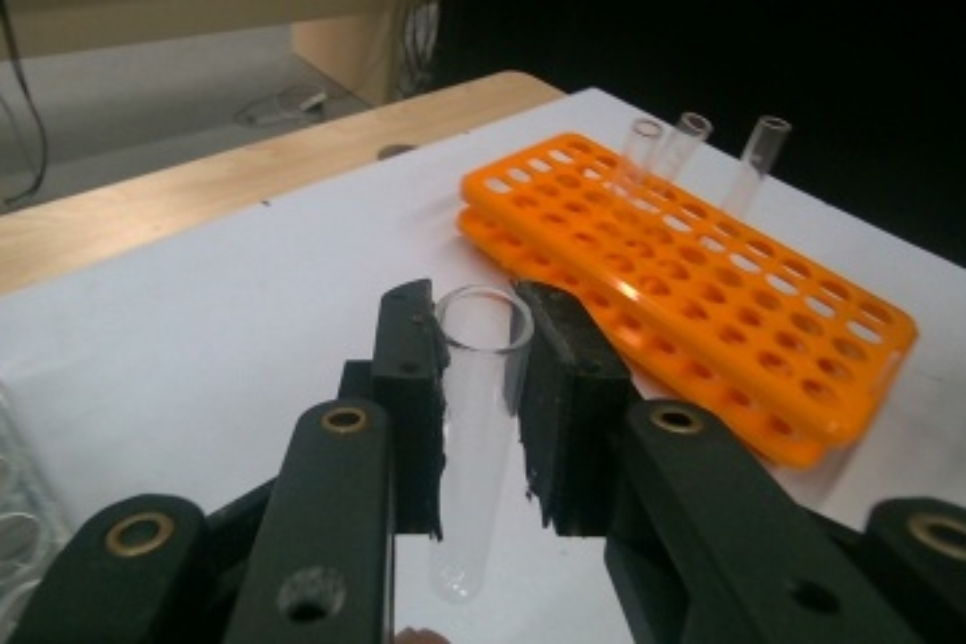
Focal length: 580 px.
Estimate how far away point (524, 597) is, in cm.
23.4
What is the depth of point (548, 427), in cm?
8.5
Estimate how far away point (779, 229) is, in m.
0.451
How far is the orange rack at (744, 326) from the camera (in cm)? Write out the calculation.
Physical size ≈ 24.3 cm
Opposite edges: (463, 179), (877, 407)
Apparent size = sqrt((877 - 463)^2 + (407 - 179)^2) = 473 px
Depth = focal length * physical size / apparent size = 580 * 24.3 / 473 = 29.8 cm
